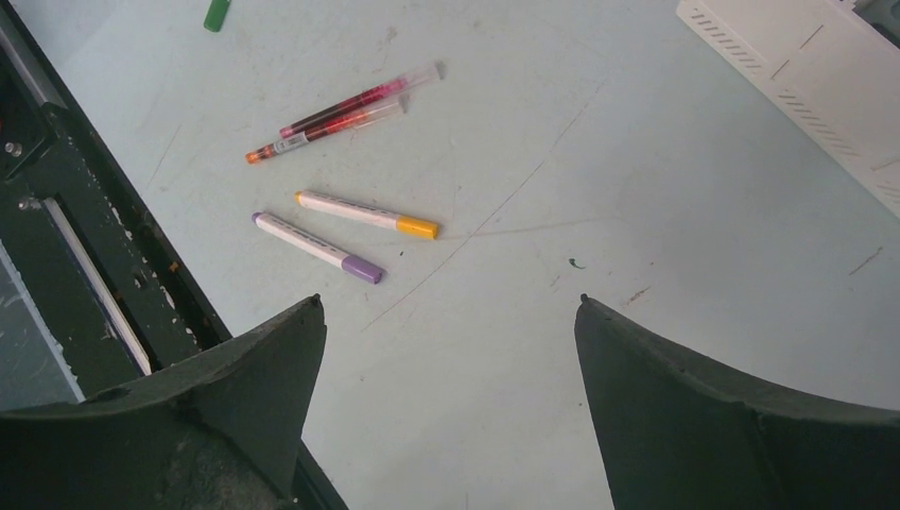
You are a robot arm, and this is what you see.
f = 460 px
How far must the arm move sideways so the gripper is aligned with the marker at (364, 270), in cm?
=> left 6.7cm
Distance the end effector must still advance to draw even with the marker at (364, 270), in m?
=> 0.132m
